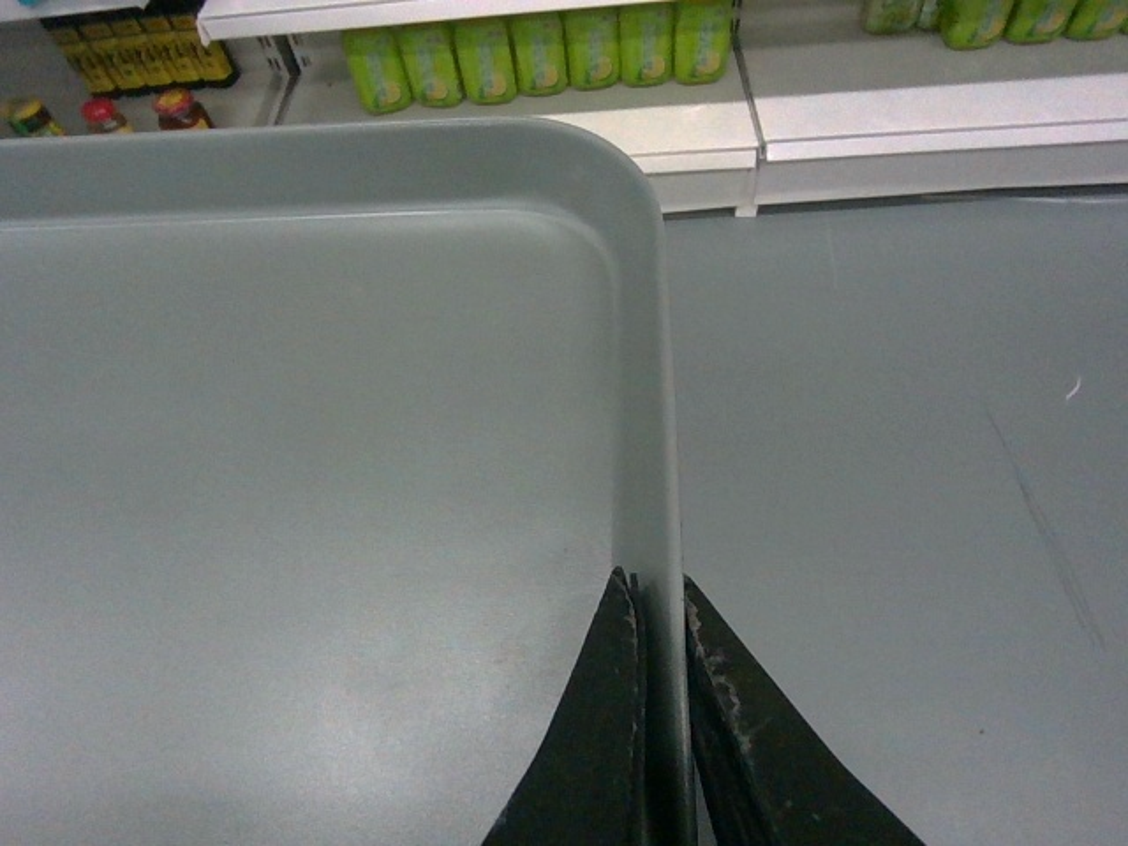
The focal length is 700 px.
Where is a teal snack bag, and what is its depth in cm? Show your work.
Location: (483, 51)
Endpoints: (458, 65), (512, 57)
Size in the image = √((512 − 458)² + (65 − 57)²) = 55 px
Real size ≈ 9.9 cm
Distance = focal length × real size / size in the image = 700 × 9.9 / 55 = 126.0 cm
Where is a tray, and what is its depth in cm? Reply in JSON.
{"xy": [339, 413], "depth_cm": 12.7}
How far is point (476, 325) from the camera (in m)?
0.135
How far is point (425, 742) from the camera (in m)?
0.098
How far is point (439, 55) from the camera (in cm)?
124.1
